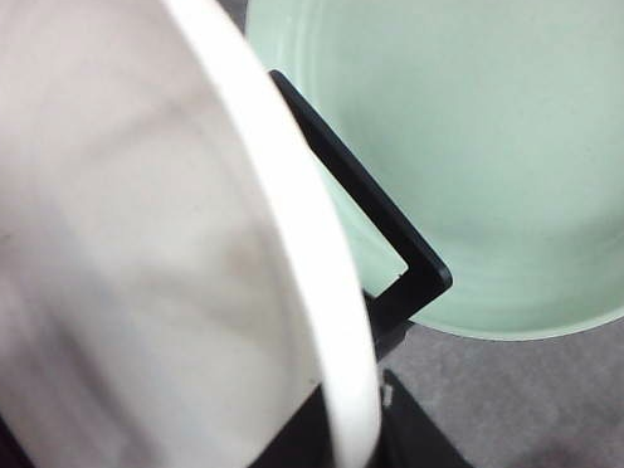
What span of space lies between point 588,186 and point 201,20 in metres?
0.172

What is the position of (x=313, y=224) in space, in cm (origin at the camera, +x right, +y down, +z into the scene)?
(0.0, -0.1, 8.7)

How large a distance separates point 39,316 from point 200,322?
0.083 m

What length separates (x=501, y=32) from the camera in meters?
0.222

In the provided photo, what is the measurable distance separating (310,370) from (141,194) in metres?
0.063

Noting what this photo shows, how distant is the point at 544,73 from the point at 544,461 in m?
0.179

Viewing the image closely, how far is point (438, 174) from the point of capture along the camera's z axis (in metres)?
0.248

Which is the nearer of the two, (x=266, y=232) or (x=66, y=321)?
(x=266, y=232)

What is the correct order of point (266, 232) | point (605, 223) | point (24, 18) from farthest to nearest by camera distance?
point (605, 223) → point (24, 18) → point (266, 232)

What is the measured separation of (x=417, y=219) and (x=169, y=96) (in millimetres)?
146

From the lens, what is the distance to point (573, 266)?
0.217 metres

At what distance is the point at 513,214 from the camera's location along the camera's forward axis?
233 mm

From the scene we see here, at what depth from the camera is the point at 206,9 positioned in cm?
9.5

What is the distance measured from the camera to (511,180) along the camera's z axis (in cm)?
23.2

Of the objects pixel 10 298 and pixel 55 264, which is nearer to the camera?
pixel 55 264

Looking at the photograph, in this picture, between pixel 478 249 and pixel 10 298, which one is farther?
pixel 478 249

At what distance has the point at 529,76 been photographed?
0.721ft

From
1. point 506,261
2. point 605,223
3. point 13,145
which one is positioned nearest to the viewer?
point 13,145

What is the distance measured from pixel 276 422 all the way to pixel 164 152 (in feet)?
0.236

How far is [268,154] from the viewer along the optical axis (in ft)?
0.282

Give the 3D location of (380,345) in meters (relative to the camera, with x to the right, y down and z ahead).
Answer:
(0.031, 0.051, 0.258)

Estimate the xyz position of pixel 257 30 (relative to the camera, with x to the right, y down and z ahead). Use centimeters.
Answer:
(-2.3, -8.6, 25.0)

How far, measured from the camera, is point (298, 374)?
13.6 centimetres
